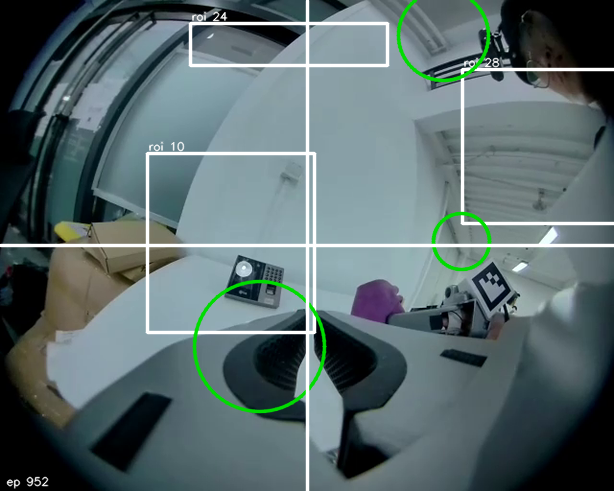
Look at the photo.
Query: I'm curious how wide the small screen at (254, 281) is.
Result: Roughly 86 millimetres.
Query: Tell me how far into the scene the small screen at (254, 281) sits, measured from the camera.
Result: Roughly 402 millimetres.
